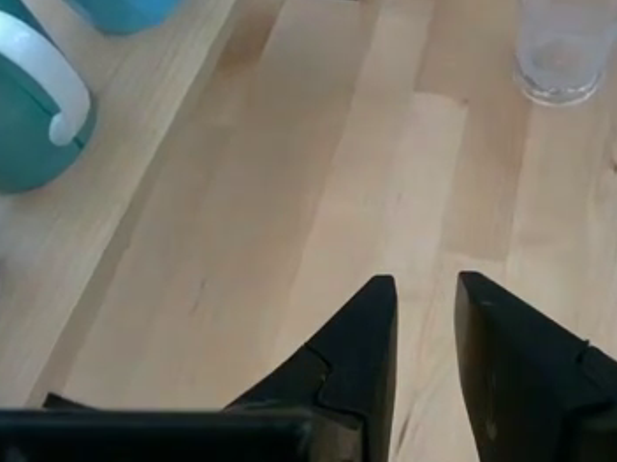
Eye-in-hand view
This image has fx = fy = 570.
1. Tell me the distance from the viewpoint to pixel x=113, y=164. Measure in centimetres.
It's 30.1 centimetres away.
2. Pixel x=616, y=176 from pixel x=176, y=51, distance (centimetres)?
It comes to 30.6 centimetres.
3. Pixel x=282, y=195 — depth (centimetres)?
44.4 centimetres, roughly.
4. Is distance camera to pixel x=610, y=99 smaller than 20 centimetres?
no
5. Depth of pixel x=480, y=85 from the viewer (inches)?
17.4 inches, roughly.
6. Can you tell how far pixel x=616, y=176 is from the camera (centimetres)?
It's roughly 38.5 centimetres from the lens.
